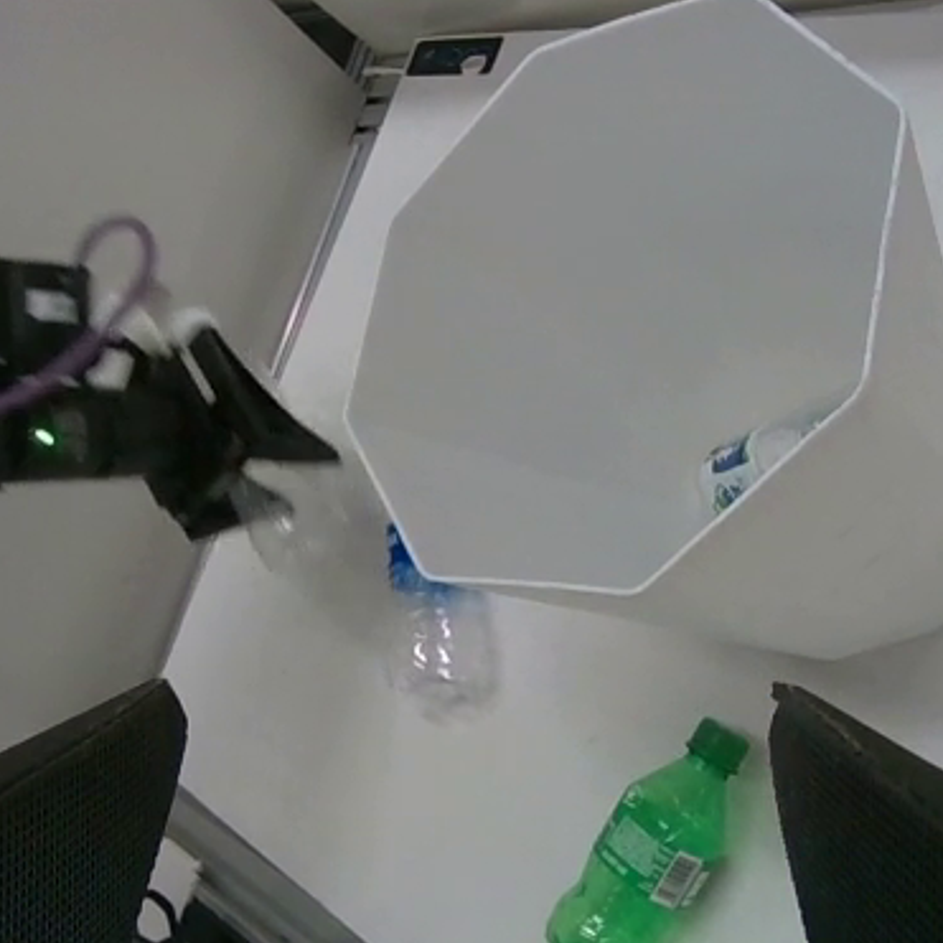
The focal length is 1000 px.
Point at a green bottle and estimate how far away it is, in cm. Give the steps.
Pixel: (659, 845)
Endpoints: (606, 826), (703, 887)
Size in the image = √((703 − 606)² + (887 − 826)²) = 115 px
True size ≈ 6.0 cm
Distance = focal length × true size / size in the image = 1000 × 6.0 / 115 = 52.2 cm
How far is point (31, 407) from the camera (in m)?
0.527
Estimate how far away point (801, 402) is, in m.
0.531
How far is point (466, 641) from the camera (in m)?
0.708
